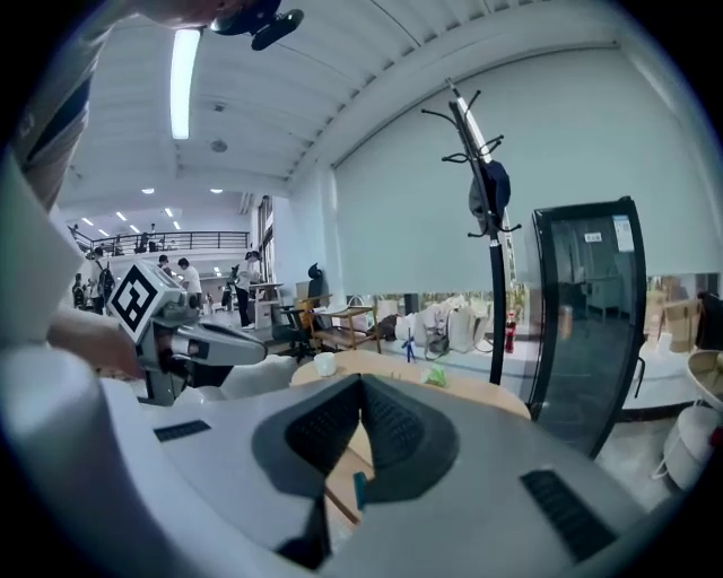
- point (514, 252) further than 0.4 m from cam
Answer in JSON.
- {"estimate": true}
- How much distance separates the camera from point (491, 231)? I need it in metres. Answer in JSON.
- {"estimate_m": 0.55}
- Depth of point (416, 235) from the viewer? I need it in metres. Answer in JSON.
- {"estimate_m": 1.36}
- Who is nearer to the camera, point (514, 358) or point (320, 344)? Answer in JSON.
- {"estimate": "point (514, 358)"}
